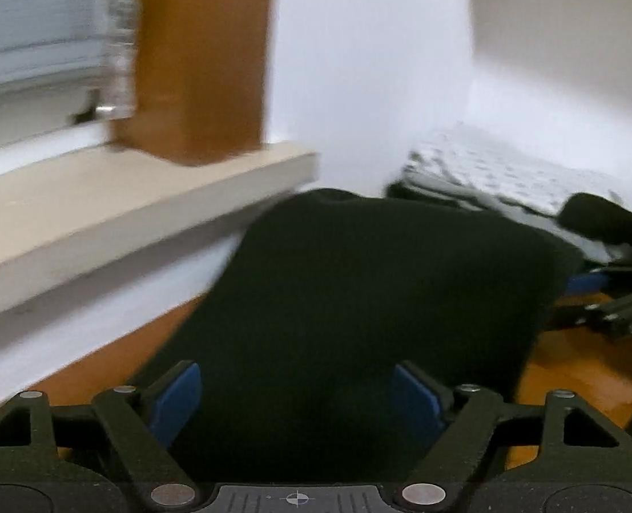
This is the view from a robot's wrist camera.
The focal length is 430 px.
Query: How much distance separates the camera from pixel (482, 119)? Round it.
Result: 72cm
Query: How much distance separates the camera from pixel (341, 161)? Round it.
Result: 45cm
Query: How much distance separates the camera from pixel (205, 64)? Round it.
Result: 25cm
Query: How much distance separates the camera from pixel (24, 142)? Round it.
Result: 25cm
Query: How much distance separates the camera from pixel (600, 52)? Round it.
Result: 55cm
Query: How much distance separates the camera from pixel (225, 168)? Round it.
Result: 28cm
